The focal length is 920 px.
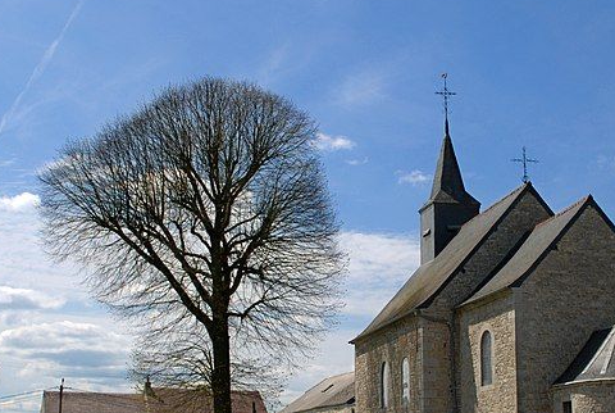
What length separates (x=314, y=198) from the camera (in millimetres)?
32999

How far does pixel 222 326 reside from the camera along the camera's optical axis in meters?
32.4

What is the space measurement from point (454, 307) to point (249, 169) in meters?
8.56

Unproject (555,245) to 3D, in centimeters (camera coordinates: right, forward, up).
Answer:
(739, 2716, -116)

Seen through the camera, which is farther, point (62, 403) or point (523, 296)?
point (62, 403)

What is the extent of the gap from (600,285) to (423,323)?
6.09m

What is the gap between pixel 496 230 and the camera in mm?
31144

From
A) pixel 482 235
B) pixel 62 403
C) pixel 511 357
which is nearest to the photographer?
pixel 511 357

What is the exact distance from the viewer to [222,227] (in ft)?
106

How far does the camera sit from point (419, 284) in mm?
35773

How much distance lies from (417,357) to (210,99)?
1130 cm

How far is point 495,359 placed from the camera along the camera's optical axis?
1094 inches

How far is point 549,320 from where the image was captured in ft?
87.5

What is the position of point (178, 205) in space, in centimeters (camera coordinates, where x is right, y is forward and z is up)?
(-441, 3194, 1)

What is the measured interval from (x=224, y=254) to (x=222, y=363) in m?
3.81

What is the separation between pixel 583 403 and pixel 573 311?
11.2 feet

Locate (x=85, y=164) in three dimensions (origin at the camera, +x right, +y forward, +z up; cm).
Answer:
(-761, 3208, 141)

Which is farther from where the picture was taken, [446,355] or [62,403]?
[62,403]

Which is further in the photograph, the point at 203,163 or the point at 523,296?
the point at 203,163

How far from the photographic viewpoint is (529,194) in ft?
105

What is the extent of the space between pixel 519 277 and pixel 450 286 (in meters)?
4.32

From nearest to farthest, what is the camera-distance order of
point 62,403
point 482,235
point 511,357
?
point 511,357 → point 482,235 → point 62,403

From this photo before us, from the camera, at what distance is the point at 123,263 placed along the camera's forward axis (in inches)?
1285
